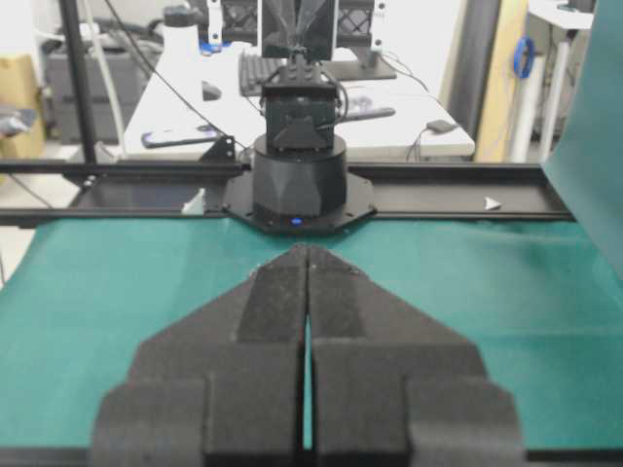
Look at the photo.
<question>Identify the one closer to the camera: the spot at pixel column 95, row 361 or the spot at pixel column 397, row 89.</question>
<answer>the spot at pixel column 95, row 361</answer>
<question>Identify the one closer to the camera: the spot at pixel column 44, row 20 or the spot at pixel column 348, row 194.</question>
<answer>the spot at pixel column 348, row 194</answer>
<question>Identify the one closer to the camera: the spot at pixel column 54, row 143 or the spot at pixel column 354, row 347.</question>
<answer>the spot at pixel column 354, row 347</answer>
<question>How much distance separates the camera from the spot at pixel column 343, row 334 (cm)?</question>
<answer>10.2 centimeters</answer>
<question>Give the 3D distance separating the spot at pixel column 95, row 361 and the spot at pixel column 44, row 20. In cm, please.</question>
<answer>330.6 centimeters</answer>
